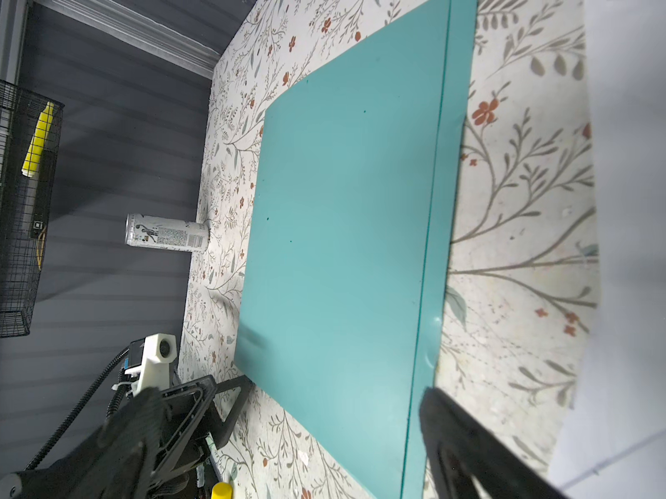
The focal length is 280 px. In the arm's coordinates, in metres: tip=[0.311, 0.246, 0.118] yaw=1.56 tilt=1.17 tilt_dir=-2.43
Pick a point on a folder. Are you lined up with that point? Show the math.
Folder: pixel (339, 237)
Going straight down, the gripper lands at: (456, 376)
Gap right in the picture ≈ -0.078 m
Gap up in the picture ≈ 0.094 m
Picture right, in the arm's axes = (cos(yaw), sin(yaw)) = (cos(1.56), sin(1.56)) = (0.011, 1.000)
Picture up, in the arm's axes = (-sin(yaw), cos(yaw)) = (-1.000, 0.011)
Move = gap right × picture right + gap up × picture up = -0.078 × (0.011, 1.000) + 0.094 × (-1.000, 0.011) = (-0.095, -0.077) m
Target = tip + move = (0.311, 0.246) + (-0.095, -0.077) = (0.216, 0.169) m
Distance to move = √((-0.095)² + (-0.077)²) = 0.122 m
Lined up (within 0.02 m)? 0.122 ≥ 0.02, so no
